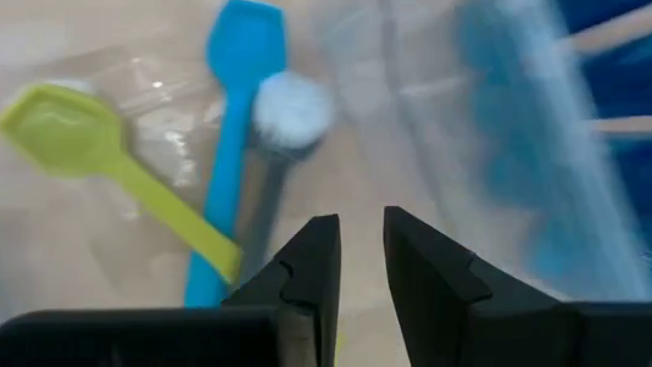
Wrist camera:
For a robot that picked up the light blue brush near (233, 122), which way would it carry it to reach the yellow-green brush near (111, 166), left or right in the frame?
Left.
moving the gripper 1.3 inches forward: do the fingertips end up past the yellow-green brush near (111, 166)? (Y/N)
N.
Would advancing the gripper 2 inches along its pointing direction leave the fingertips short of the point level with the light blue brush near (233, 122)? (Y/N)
Y.
